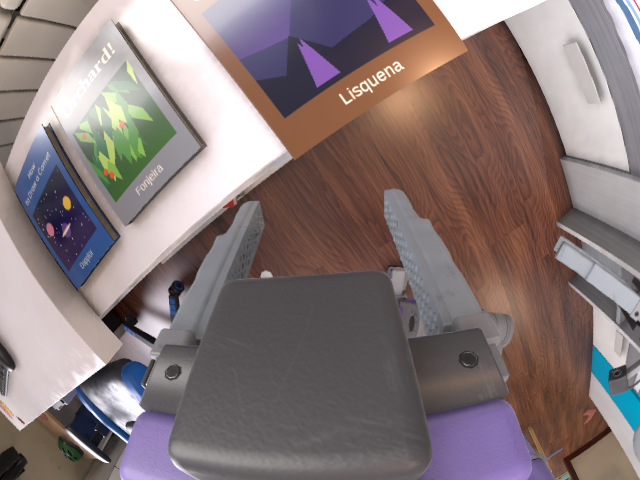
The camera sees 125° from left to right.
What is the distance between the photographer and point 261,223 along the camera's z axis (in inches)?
6.53

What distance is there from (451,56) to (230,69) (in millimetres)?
195

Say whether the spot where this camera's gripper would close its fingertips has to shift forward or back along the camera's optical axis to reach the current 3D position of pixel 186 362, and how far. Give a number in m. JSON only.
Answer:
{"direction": "back", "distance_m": 0.107}

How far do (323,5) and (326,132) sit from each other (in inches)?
4.61

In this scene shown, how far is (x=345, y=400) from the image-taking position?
0.099 ft

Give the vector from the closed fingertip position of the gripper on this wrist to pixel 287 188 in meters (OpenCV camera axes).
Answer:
(-0.110, -0.154, 0.796)

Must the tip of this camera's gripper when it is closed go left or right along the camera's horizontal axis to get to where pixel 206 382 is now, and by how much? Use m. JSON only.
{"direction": "left", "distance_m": 0.017}

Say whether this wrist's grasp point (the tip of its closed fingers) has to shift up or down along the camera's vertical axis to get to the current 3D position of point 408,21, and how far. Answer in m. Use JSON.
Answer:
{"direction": "up", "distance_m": 0.170}

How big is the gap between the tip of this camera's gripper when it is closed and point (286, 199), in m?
0.83

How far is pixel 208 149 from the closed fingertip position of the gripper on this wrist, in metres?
0.15

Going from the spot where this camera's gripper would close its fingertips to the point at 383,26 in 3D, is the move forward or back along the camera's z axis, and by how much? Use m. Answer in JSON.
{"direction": "forward", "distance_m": 0.031}

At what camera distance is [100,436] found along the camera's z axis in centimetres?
76.9

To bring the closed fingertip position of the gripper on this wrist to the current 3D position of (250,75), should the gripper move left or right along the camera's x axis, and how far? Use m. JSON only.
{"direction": "left", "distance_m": 0.062}

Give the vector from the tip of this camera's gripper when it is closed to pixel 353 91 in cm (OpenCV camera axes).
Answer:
(2.6, -10.6, 5.5)

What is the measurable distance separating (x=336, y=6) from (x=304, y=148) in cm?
13.3

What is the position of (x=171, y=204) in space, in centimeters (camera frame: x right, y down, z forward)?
(-15.3, -3.7, 27.4)

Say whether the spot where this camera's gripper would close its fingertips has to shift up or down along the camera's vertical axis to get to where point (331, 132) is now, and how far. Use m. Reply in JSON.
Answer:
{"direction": "up", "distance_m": 0.073}

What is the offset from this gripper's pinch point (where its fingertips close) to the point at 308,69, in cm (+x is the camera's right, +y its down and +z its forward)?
(-1.1, -12.5, 4.9)

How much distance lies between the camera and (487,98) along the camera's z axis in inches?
31.72

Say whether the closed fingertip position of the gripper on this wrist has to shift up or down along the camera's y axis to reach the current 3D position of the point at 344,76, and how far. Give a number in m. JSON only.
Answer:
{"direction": "up", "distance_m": 0.118}
